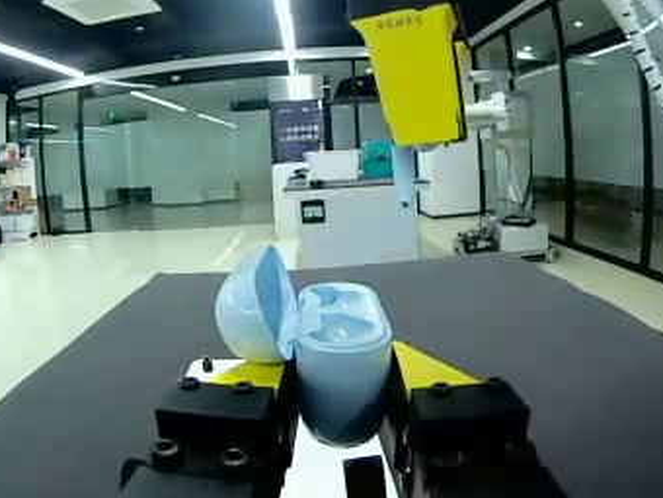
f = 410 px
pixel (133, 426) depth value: 1ft
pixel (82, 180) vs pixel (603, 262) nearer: pixel (603, 262)
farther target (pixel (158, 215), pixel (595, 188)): pixel (158, 215)
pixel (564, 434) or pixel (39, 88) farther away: pixel (39, 88)
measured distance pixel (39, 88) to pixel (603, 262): 22ft
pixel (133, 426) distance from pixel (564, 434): 1ft
